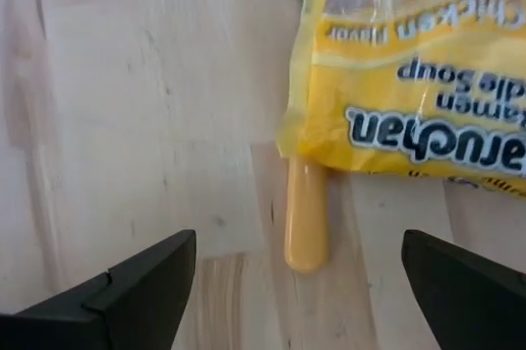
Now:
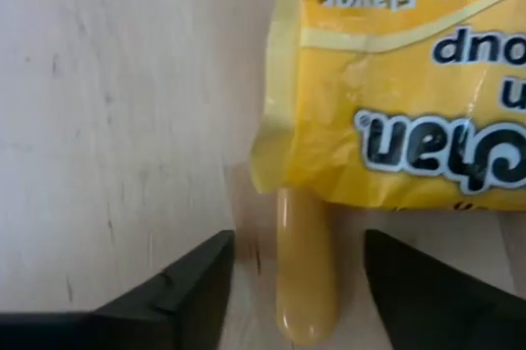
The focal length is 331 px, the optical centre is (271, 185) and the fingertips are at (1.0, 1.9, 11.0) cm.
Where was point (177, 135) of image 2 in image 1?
[217, 120]
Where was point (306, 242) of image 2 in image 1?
[308, 197]
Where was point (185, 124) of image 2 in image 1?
[224, 112]
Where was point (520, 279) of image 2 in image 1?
[457, 233]
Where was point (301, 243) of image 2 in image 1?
[305, 193]
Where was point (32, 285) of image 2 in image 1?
[104, 224]
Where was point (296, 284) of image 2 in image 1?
[299, 225]
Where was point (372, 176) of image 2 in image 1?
[355, 149]
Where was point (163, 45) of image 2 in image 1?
[211, 56]
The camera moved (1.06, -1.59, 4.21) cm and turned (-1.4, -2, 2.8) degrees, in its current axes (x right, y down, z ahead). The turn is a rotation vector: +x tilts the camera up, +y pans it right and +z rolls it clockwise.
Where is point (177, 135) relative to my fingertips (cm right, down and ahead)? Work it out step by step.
Match in image 1: (217, 120)
Lens distortion: small
With the camera's turn undone = (217, 120) rotated by (1.4, 2, -2.8) degrees = (225, 114)
Parallax in x = 225 - 177 = 48 px
Pixels from centre = 225 - 271 = -46 px
Depth = (focal length * move right - pixels from centre * move ahead) / parallax = (331 * 1.06 - (-46) * 4.21) / 48 = (350.86 - (-193.66)) / 48 = 544.52 / 48 = 11.3 cm
Right of the camera = (x - centre x) * depth / focal length = (177 - 271) * 11.3 / 331 = -3.2 cm
Down from the camera = (y - centre y) * depth / focal length = (135 - 185) * 11.3 / 331 = -1.7 cm
From the fingertips = (right, down, depth) - fingertips = (-3.2, -1.7, 11.3) - (1.0, 1.9, 11.0) = (-4.2, -3.6, 0.3) cm
Would closing now pinch that exact spot? no
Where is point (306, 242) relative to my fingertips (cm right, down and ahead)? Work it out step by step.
Match in image 1: (308, 197)
Lens distortion: small
With the camera's turn undone = (308, 197) rotated by (1.4, 2, -2.8) degrees = (320, 187)
Parallax in y = 187 - 242 = -55 px
Pixels from centre = 187 - 185 = 2 px
Depth = (focal length * move down - pixels from centre * move ahead) / parallax = (331 * (-1.59) - 2 * 4.21) / (-55) = (-526.29 - 8.42) / (-55) = -534.71 / (-55) = 9.7 cm
Right of the camera = (x - centre x) * depth / focal length = (306 - 271) * 9.7 / 331 = 1.0 cm
Down from the camera = (y - centre y) * depth / focal length = (242 - 185) * 9.7 / 331 = 1.7 cm
From the fingertips = (right, down, depth) - fingertips = (1.0, 1.7, 9.7) - (1.0, 1.9, 11.0) = (0.0, -0.2, -1.3) cm
Would closing now pinch that exact spot? yes
